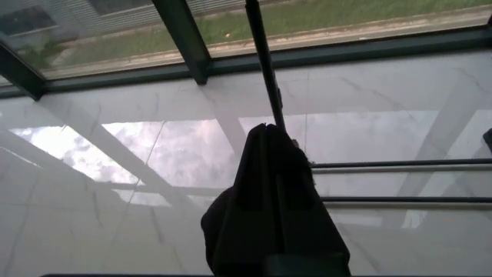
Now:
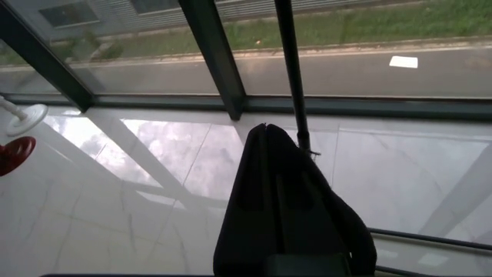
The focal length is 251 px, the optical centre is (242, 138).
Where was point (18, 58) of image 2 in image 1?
out of view
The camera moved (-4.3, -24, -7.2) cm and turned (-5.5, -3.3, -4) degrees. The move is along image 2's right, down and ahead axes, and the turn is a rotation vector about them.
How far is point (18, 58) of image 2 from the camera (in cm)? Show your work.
Match in image 1: out of view, so can't triangulate
Depth by eye: about 201.5 cm
